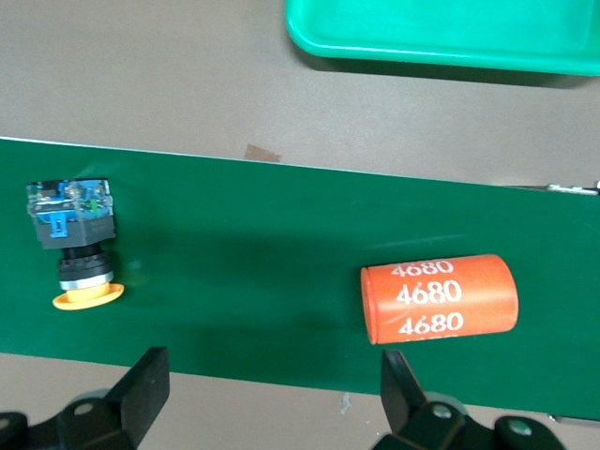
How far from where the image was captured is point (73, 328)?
0.809 feet

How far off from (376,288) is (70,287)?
0.600ft

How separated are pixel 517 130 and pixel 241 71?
0.23 m

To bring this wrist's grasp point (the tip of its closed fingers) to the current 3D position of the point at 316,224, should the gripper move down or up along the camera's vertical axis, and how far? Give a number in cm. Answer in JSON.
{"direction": "up", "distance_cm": 6.1}

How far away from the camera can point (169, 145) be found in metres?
0.30

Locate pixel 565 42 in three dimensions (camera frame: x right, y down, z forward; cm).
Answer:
(20.3, -14.2, 27.8)

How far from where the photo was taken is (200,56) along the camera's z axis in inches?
11.39

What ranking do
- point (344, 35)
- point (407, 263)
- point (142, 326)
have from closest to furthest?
point (407, 263), point (142, 326), point (344, 35)

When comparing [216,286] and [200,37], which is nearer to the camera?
[216,286]

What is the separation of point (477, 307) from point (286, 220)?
0.12 m

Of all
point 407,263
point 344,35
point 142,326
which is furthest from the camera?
point 344,35

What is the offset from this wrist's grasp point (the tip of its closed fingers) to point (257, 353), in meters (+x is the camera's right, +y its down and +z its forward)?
(-0.020, 0.026, 0.081)

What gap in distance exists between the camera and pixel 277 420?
12.92 inches

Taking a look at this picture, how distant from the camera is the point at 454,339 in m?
0.24

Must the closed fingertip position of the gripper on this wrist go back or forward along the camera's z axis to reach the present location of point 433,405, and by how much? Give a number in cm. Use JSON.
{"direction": "back", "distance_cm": 5.7}

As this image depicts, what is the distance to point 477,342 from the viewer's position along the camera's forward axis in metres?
0.24

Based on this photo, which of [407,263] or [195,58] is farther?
[195,58]

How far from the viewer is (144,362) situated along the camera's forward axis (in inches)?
5.26

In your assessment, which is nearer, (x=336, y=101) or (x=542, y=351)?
(x=542, y=351)

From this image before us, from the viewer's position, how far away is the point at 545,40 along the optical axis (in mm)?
278

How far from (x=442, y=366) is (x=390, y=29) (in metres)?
0.25

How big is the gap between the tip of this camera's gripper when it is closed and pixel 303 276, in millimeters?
79

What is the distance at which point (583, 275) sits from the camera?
231 mm

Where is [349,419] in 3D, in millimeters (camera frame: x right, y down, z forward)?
(42, 174, 326)

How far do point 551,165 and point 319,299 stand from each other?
22.0cm

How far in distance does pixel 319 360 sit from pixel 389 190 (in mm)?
122

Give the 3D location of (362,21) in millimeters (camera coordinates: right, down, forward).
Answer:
(47, -161, 281)
